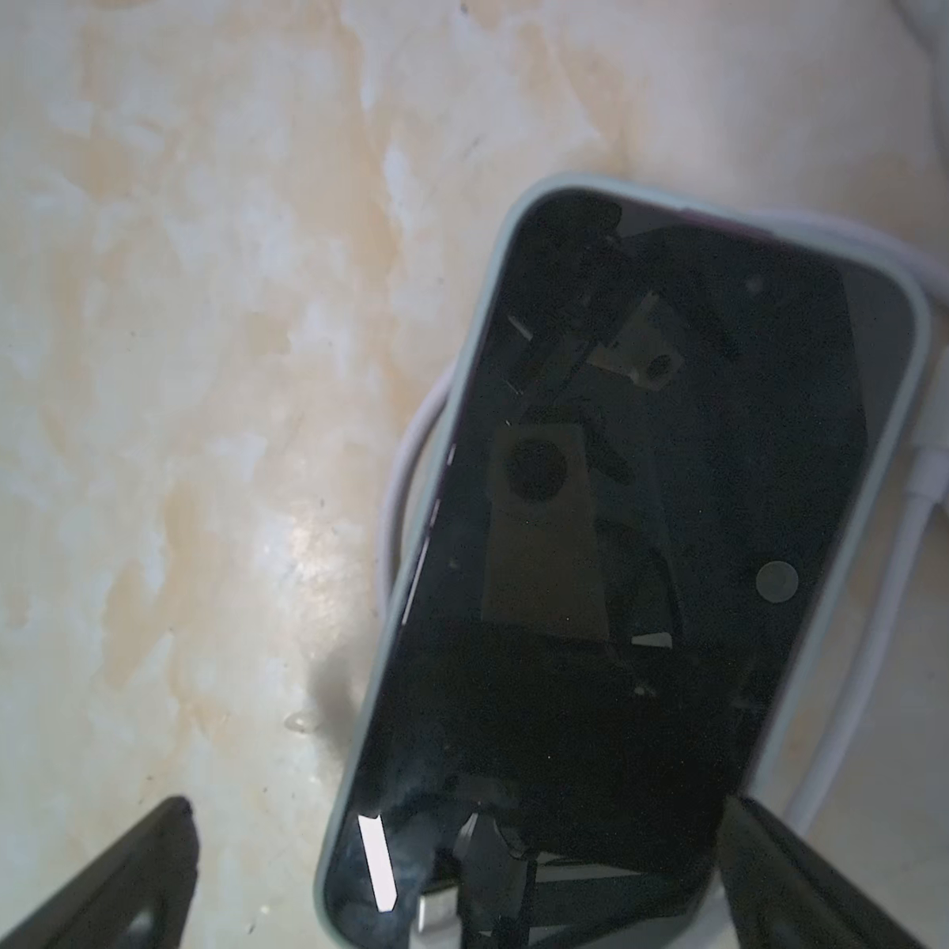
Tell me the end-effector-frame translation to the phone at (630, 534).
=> Right 30 mm, then up 38 mm, then forward 23 mm
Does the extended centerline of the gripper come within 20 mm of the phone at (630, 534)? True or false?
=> False
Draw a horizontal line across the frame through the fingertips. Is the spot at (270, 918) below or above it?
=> Below
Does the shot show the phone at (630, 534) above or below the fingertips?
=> Above
